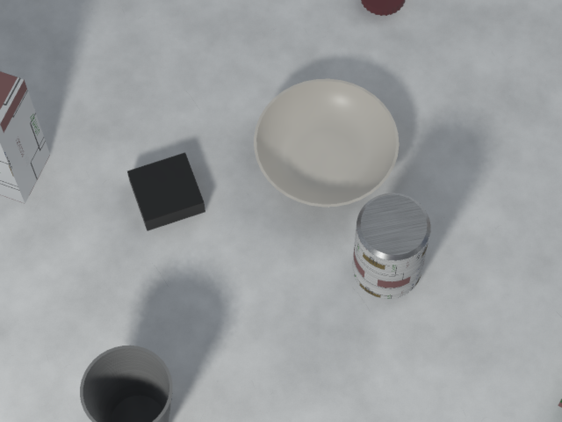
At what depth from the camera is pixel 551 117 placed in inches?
60.15

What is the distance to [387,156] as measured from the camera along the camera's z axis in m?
1.483

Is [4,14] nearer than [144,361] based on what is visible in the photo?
No

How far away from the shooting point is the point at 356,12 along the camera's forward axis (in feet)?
5.216

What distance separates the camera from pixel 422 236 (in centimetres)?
134.6

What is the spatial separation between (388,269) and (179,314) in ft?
0.757

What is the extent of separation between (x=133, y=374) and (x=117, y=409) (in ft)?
0.182

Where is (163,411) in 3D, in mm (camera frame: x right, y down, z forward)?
(-110, 188, 1272)

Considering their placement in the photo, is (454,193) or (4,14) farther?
(4,14)

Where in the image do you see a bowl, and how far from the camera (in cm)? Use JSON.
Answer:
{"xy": [326, 142], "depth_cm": 151.2}

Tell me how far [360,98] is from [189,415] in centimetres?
39.9

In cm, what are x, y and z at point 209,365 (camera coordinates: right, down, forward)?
(-7.4, 15.9, 140.6)

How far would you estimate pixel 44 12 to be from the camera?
1594 millimetres

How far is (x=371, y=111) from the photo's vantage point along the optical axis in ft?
4.946

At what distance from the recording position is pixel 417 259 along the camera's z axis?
136.0 cm

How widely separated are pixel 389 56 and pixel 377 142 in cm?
12.1

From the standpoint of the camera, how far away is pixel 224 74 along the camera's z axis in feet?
5.104

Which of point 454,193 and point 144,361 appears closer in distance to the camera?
point 144,361
